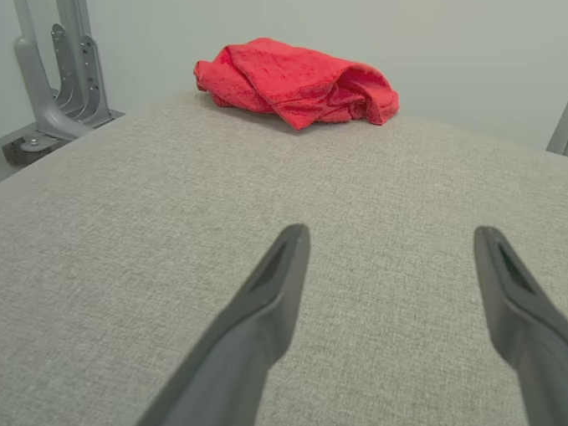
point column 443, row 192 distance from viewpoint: 31 cm
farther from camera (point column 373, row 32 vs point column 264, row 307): point column 373, row 32
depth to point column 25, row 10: 86 cm
